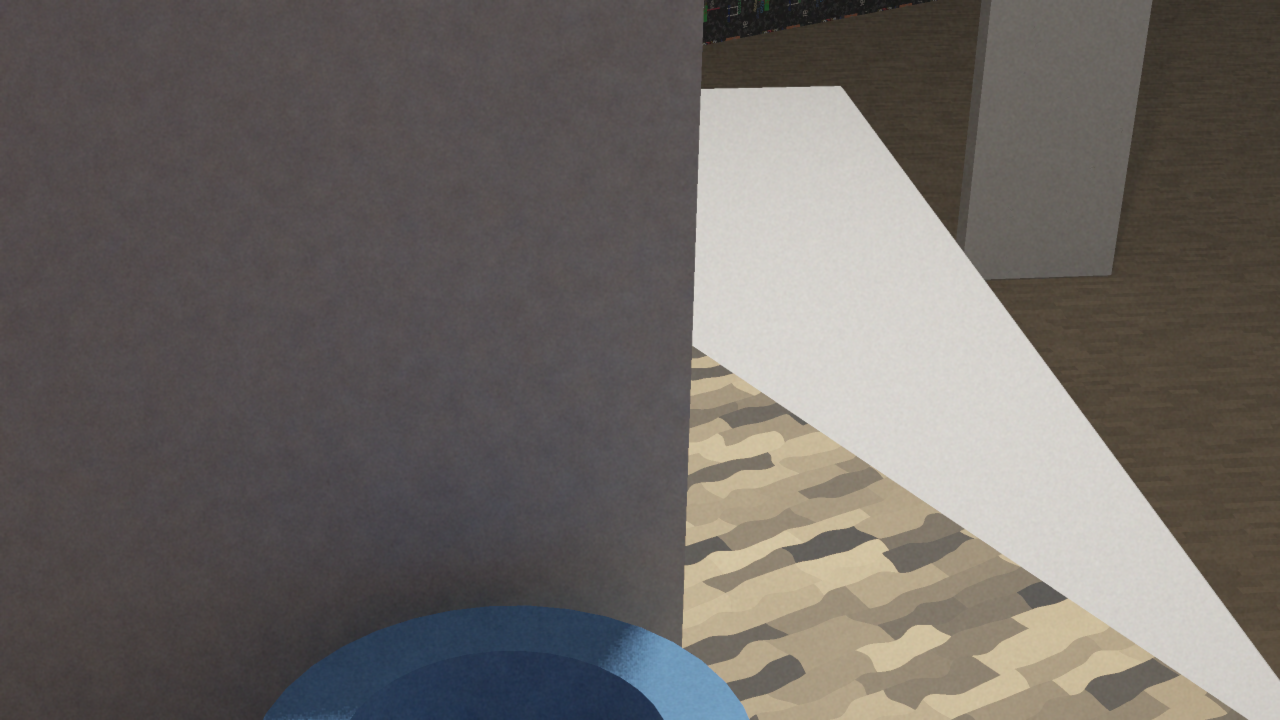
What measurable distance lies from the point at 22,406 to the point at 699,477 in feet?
0.833

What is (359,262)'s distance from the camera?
1.345ft

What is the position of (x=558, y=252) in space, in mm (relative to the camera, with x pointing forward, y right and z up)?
(420, -20, 26)

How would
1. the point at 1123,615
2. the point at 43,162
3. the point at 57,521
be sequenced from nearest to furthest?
the point at 43,162 → the point at 57,521 → the point at 1123,615

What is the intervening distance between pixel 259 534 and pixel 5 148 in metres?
0.114

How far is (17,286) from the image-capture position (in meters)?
0.395

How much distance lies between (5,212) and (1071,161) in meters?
2.253

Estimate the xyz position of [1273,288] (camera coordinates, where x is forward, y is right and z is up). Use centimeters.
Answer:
(255.9, 93.1, 10.5)

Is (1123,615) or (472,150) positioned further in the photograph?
(1123,615)

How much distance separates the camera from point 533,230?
416 millimetres

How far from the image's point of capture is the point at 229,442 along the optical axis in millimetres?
423

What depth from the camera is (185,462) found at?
0.423 metres

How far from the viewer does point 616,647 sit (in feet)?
1.406

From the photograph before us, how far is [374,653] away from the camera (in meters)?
0.425

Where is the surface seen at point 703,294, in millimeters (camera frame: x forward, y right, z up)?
(737, 27, 28)

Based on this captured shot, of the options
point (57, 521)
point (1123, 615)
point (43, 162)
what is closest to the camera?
point (43, 162)

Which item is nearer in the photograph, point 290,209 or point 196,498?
point 290,209

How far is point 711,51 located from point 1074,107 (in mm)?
1268

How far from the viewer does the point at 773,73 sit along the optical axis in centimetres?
347.2

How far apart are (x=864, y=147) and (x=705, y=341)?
0.829 ft

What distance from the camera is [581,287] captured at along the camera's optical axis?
1.395 feet

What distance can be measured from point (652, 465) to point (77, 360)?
0.474 ft
